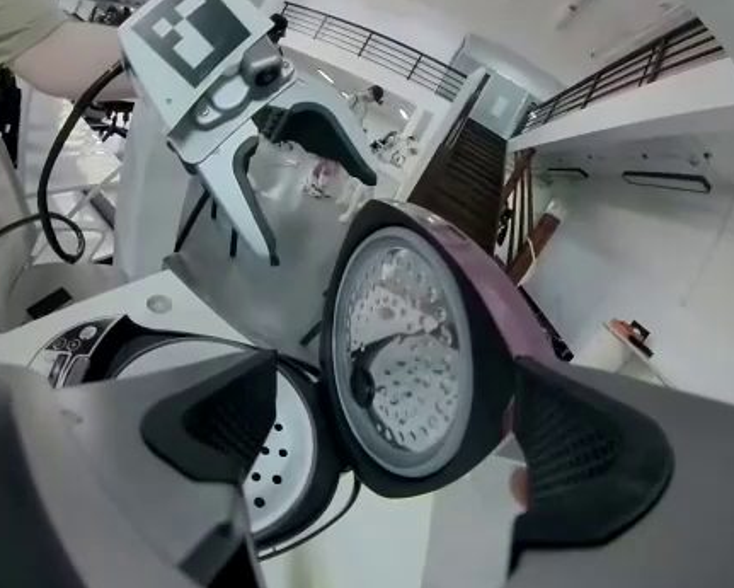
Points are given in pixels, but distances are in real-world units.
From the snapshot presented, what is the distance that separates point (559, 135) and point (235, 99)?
3.967 m

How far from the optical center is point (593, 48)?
6.817 feet

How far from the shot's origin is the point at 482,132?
4487mm

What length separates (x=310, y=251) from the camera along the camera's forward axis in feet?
7.001

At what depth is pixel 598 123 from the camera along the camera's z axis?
158.8cm

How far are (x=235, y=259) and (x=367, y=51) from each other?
19.101 feet

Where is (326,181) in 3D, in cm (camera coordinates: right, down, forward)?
(-60.3, -154.5, 333.2)

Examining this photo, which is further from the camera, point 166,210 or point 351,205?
point 351,205

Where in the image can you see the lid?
[416,350]

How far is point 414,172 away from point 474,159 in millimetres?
2429

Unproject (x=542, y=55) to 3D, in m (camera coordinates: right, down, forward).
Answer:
(3.295, -4.355, 2.772)

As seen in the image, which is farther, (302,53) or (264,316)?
(302,53)

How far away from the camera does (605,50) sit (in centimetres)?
193.0

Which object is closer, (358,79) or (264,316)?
(264,316)

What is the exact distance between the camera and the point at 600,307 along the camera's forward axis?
89.94 inches

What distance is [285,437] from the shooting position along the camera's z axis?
0.324 meters

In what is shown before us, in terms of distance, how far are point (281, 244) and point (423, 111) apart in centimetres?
454.5

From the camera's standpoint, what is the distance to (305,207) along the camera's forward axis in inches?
109.13
